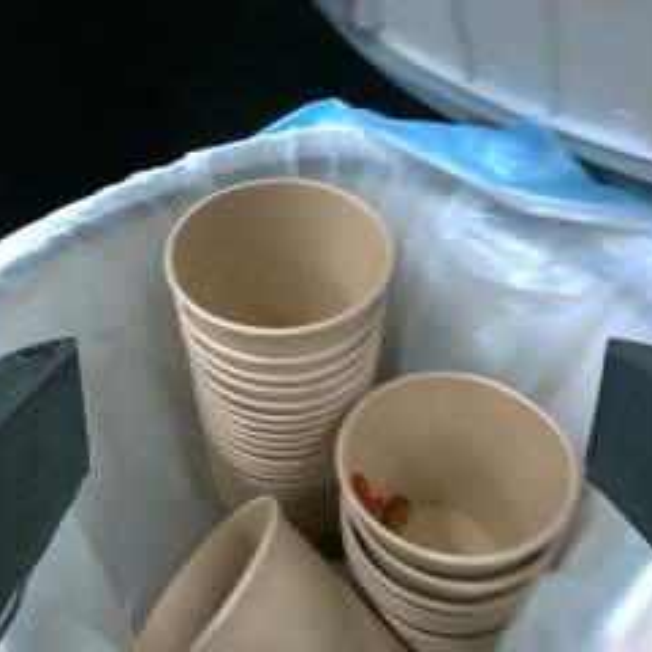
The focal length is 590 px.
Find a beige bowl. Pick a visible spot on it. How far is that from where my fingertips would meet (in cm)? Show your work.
Where the fingertips would meet: pixel (332, 371), depth ≈ 11.2 cm
Beige bowl: pixel (449, 441), depth ≈ 23.0 cm
Forward = object depth − fingertip depth = 23.0 − 11.2 = 11.8 cm
Right of the fingertips ≈ 5.5 cm
Down from the fingertips ≈ 3.6 cm
Total distance = √(forward² + right² + down²) = √(11.8² + 5.5² + 3.6²) = 13.5 cm
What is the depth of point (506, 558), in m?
0.163
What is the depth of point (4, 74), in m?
0.726
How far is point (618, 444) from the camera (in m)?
0.088
